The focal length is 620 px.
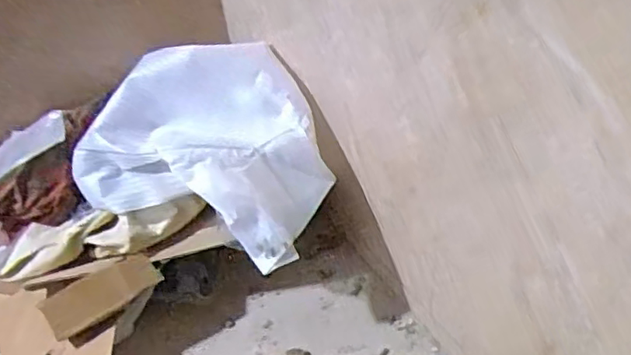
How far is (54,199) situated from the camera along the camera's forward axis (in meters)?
0.89

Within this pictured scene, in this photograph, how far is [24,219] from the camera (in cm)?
89.7

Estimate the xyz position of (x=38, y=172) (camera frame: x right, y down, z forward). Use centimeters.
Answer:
(-39.2, -0.7, 88.2)

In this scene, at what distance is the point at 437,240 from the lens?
80.7cm

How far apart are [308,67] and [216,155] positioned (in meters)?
0.18

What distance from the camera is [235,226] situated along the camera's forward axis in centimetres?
78.6

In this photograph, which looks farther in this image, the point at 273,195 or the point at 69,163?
the point at 69,163

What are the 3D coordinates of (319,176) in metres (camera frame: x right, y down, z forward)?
(0.006, -0.002, 0.828)

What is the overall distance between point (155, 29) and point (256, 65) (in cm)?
34.1

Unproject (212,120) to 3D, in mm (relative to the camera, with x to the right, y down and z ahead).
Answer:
(-137, -76, 831)

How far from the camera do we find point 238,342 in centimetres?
88.9

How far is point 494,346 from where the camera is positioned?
0.79 m

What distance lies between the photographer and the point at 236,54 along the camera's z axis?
33.27 inches

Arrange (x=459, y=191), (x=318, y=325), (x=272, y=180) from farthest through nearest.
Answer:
(x=318, y=325)
(x=272, y=180)
(x=459, y=191)

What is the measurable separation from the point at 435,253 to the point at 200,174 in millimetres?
323

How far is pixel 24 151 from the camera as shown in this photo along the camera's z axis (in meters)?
0.88

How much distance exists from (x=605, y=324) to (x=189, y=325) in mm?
562

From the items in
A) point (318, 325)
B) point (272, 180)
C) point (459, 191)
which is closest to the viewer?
point (459, 191)

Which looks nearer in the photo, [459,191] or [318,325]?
[459,191]

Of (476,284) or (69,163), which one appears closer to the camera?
(476,284)

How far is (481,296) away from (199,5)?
2.056 feet

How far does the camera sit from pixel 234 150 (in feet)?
2.63

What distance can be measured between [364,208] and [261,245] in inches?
7.03
